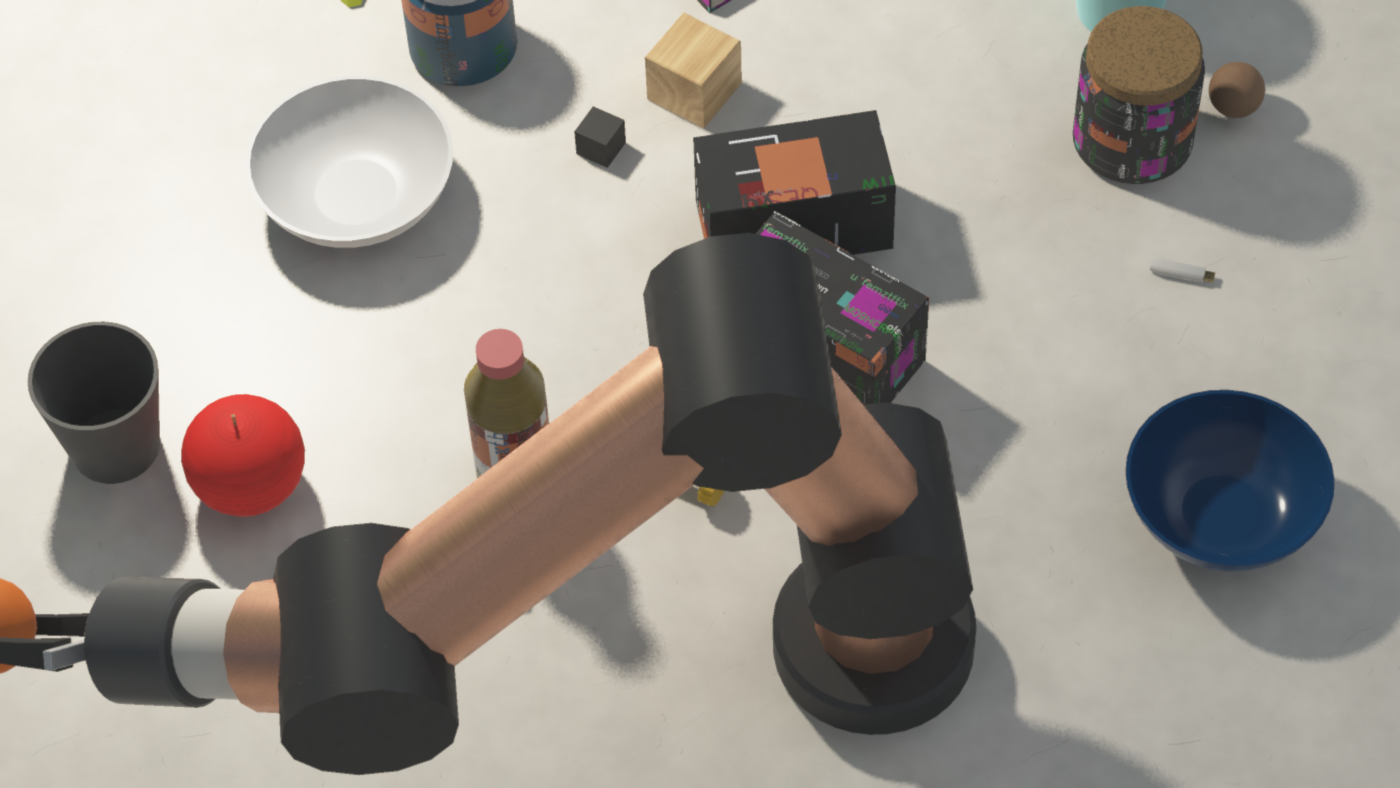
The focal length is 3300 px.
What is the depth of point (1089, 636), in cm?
211.9
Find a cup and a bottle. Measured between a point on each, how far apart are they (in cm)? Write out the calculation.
Cup: at (100, 398), depth ≈ 221.8 cm
Bottle: at (502, 398), depth ≈ 209.0 cm
Offset across the image ≈ 27.7 cm
Depth offset = 221.8 − 209.0 = 12.8 cm
Total distance = √(offset across the image² + depth offset²) = √(27.7² + 12.8²) = 30.5 cm
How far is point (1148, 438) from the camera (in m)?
2.16
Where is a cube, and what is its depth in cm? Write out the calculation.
Pixel: (693, 70)
Edges: (671, 111), (714, 28)
Size in pixels = √((714 − 671)² + (111 − 28)²) = 93 px
True size ≈ 6.7 cm
Depth = focal length × true size ÷ size in pixels = 3300 × 6.7 ÷ 93 = 237.7 cm
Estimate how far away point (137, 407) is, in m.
2.13
